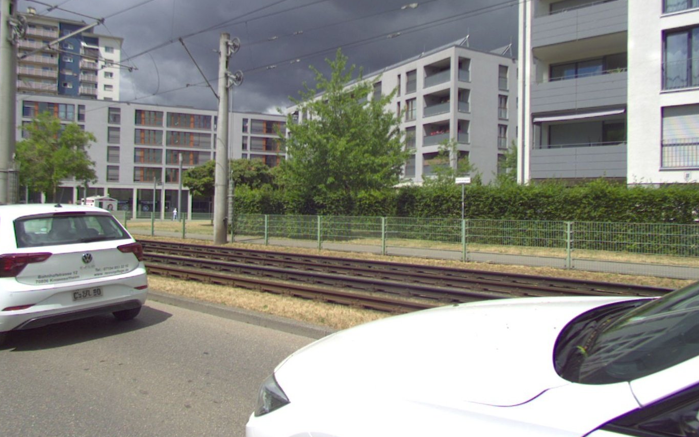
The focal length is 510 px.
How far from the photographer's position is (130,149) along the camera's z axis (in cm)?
7291

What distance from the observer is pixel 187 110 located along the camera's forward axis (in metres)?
76.2

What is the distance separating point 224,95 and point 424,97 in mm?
33946

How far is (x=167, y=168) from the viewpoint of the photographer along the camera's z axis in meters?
75.4

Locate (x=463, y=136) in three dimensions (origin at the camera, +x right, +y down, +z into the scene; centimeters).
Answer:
(1036, -731, 4709)

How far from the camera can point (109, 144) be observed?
235 ft

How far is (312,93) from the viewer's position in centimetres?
2145

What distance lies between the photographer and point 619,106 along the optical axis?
66.4ft

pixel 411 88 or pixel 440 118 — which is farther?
pixel 411 88

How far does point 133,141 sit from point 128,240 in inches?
2929

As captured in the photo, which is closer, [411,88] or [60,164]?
[60,164]

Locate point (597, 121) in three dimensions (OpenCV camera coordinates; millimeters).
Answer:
(10652, -4070, 22622)

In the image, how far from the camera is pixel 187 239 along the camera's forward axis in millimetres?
21260

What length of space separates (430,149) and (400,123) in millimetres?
28681

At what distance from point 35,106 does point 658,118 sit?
74044 mm

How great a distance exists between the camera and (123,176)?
72.6 meters

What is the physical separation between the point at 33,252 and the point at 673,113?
20.9 metres

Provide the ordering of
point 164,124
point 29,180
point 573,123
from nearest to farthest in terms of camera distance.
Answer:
point 573,123, point 29,180, point 164,124

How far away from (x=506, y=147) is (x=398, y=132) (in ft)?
103

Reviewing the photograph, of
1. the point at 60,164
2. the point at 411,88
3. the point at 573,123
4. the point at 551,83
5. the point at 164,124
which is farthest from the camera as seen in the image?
the point at 164,124

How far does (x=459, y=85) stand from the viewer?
46.4 m

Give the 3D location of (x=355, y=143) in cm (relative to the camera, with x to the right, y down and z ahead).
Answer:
(21, -268, 1875)

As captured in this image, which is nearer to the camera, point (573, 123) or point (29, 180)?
point (573, 123)
